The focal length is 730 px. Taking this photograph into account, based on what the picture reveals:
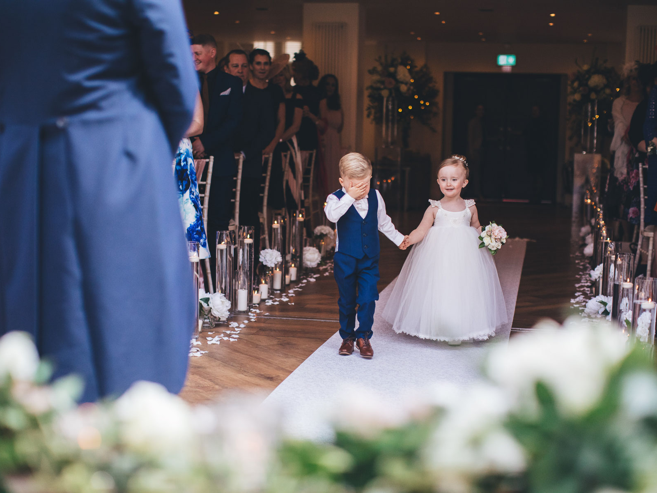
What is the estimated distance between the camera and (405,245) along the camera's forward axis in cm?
391

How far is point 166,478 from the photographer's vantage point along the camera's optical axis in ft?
2.36

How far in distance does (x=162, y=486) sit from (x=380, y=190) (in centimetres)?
1184

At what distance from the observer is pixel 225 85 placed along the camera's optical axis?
4.82 meters

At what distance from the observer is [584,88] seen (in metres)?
10.6

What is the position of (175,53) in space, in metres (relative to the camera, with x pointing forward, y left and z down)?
(1.33, 0.28, -0.35)

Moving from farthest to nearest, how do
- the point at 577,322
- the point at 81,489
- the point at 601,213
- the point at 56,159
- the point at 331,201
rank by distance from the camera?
the point at 601,213, the point at 331,201, the point at 56,159, the point at 577,322, the point at 81,489

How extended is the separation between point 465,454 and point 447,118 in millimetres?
15635

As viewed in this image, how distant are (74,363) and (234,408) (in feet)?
2.15

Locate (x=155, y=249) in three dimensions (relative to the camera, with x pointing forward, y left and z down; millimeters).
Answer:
(1354, 322, 6)

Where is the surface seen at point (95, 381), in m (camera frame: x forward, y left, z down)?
(1.34, 0.43, 0.25)

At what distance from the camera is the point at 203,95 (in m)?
4.70

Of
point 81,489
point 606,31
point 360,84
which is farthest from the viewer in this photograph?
point 606,31

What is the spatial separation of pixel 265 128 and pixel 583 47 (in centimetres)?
1183

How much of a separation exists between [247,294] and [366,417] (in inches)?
161

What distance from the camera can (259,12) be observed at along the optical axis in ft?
38.6

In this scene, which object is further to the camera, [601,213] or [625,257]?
[601,213]

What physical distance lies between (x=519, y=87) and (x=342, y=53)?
246 inches

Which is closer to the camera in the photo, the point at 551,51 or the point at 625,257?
the point at 625,257

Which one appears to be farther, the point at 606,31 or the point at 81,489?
the point at 606,31

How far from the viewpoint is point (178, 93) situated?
4.52 feet

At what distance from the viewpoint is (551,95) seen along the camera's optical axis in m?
15.6

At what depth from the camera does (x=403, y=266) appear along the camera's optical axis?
168 inches
